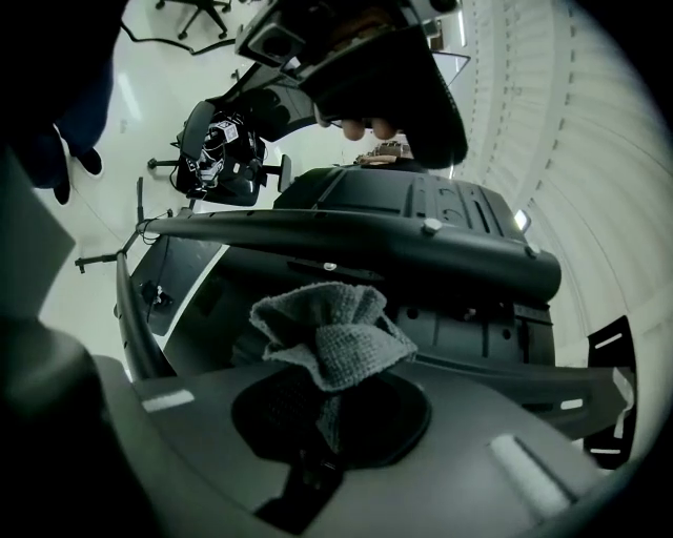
nearer the camera? the point at 436,202 or the point at 306,215
Return JSON.
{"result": "point at 306,215"}
Estimate the camera's range to the bunched grey cloth at 330,337. Report lengths in cm. A rough figure will do. Return JSON.
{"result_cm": 8}
Guess how far the point at 408,225 is from the lens. Report lengths in cm. A rough figure will do. Return JSON.
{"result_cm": 11}
Tell me the distance from the viewpoint to the point at 430,185. Report lengths in cm. A rough figure will do. Return JSON.
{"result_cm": 24}
